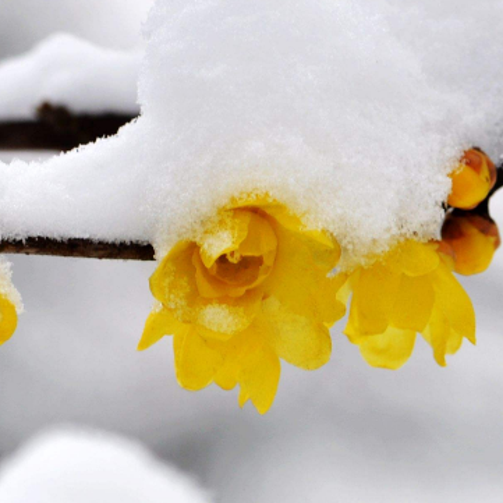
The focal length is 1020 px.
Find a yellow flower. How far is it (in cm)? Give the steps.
Position in the image: (247, 301)
Endpoints: (177, 376), (316, 231)
Size in pixels = √((316 - 177)² + (376 - 231)²) = 201 px
Actual size ≈ 2.5 cm
Depth = focal length × actual size / size in pixels = 1020 × 2.5 / 201 = 12.7 cm
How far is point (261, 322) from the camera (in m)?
0.129
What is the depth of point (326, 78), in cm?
13.3
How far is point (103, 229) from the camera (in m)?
0.130
